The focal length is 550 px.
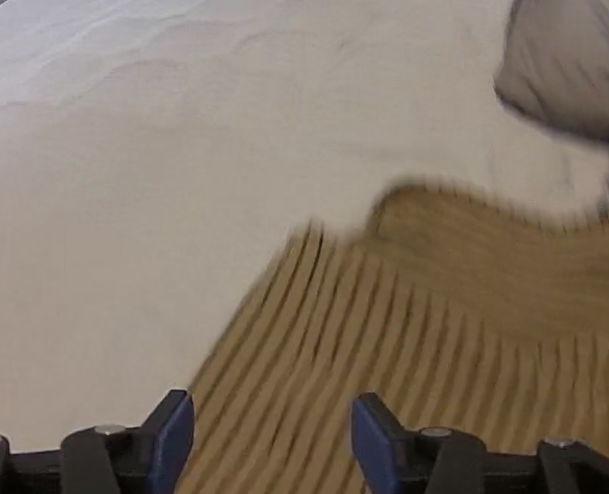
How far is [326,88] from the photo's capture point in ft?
1.84

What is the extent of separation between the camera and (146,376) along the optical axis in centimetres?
34.9

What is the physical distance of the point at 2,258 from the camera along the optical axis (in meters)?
0.43

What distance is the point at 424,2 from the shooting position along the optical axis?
70.0 centimetres

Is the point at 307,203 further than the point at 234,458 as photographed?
Yes

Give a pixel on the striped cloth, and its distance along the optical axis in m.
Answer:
(435, 334), 0.323 m

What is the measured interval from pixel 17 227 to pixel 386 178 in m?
0.32

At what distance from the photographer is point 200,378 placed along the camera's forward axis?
325mm

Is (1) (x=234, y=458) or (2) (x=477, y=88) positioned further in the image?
(2) (x=477, y=88)

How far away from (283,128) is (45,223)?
23.2 centimetres

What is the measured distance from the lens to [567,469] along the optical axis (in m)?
0.07

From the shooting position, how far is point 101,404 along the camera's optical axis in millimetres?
337

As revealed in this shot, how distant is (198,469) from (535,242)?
0.894 feet

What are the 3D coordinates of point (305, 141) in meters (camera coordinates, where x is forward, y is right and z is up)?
(0.502, 0.001, 0.095)

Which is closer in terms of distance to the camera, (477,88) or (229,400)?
(229,400)

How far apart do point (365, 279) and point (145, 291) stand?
15.9cm

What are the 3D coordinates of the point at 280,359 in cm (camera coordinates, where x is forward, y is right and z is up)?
(32.7, -1.4, -6.6)

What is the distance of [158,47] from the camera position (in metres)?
0.66
